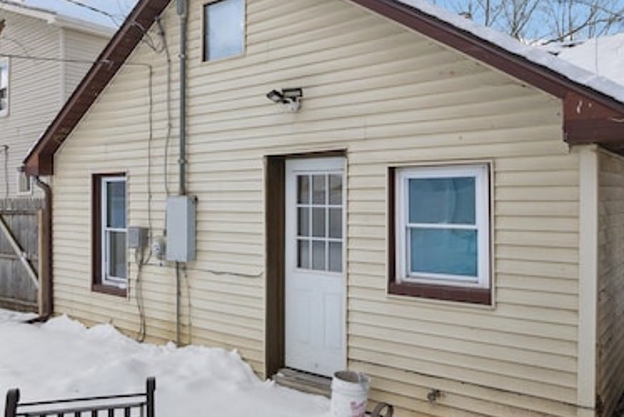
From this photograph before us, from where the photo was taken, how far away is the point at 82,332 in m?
7.97

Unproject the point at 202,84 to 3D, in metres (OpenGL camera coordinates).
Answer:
(-1.33, 1.51, -6.74)

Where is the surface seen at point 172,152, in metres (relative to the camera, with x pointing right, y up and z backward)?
(-1.76, 0.71, -7.03)

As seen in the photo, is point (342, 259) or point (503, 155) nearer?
point (503, 155)

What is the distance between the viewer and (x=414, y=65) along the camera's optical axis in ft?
16.4

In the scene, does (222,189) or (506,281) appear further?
(222,189)

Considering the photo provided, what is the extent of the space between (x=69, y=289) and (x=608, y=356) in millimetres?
7318

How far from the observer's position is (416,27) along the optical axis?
15.6ft

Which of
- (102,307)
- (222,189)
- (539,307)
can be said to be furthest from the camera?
(102,307)

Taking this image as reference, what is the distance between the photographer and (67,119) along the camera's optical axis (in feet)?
26.9

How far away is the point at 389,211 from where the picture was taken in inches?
203

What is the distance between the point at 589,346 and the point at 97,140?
6.74 meters

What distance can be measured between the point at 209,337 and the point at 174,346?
1.86ft

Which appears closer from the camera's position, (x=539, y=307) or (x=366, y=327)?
(x=539, y=307)

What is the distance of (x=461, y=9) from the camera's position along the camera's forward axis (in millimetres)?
18486

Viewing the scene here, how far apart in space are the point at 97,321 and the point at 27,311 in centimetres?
219

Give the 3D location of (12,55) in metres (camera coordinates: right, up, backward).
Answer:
(-7.47, 3.81, -13.79)

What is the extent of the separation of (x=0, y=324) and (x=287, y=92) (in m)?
5.84

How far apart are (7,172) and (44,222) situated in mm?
7574

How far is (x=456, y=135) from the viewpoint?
15.7 ft

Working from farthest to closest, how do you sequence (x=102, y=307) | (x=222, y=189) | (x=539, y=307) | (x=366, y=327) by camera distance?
(x=102, y=307), (x=222, y=189), (x=366, y=327), (x=539, y=307)

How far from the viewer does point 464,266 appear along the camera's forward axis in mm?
4902

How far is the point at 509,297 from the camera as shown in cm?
455
